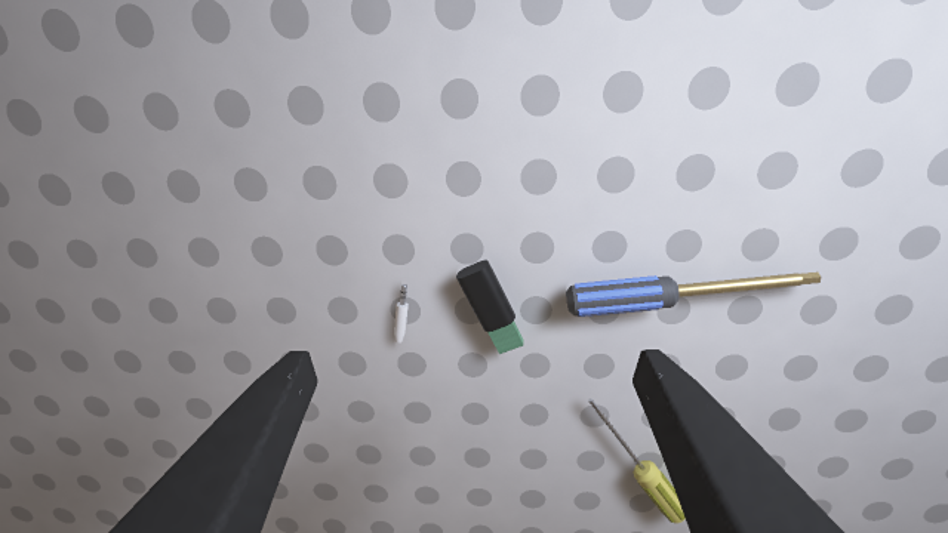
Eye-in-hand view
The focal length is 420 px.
The plug seen at <491, 305> sits 109 millimetres from the gripper's fingertips.
The left-right offset of the screwdriver seen at <662, 292> with respect to the end effector is 104 millimetres right.
Straight-line range from the fingertips to the plug seen at <400, 316>: 133 millimetres.
From the end effector fingertips to the screwdriver seen at <651, 478> it is 222 millimetres.
With the gripper as reference, pixel <745, 88> sits to the right.
